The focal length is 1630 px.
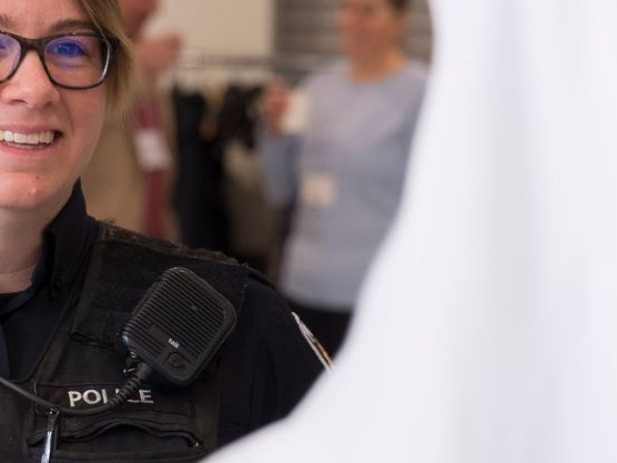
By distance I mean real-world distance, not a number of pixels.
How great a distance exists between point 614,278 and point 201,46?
6961 millimetres

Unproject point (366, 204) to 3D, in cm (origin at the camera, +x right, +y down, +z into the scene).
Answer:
(16, -7, 450)

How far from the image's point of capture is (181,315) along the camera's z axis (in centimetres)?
166

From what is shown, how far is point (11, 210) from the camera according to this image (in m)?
1.65

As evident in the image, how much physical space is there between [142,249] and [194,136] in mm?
4392

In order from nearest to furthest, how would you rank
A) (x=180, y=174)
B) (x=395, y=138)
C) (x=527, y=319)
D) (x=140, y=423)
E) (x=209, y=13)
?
1. (x=527, y=319)
2. (x=140, y=423)
3. (x=395, y=138)
4. (x=180, y=174)
5. (x=209, y=13)

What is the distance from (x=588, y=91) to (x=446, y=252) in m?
0.12

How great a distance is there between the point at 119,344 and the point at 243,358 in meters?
0.14

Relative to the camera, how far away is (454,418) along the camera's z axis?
0.89 metres

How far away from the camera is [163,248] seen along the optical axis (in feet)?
5.94

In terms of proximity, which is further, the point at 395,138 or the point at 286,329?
the point at 395,138

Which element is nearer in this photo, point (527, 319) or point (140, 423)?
point (527, 319)

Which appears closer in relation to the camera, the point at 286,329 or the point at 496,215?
the point at 496,215

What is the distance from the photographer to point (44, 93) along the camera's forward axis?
165 centimetres

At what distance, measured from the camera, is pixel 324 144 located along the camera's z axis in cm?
463

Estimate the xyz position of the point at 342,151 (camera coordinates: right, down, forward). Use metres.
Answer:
(0.09, -0.22, 4.57)

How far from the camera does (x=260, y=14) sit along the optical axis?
7787 millimetres

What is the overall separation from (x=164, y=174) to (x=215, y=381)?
2.65 meters

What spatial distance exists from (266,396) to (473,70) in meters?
0.87

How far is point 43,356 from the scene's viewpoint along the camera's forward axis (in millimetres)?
1644

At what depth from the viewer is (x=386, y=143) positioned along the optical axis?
14.9ft

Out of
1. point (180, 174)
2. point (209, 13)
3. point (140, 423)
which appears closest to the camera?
point (140, 423)

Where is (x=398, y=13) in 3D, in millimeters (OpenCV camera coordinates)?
(264, -637, 4809)
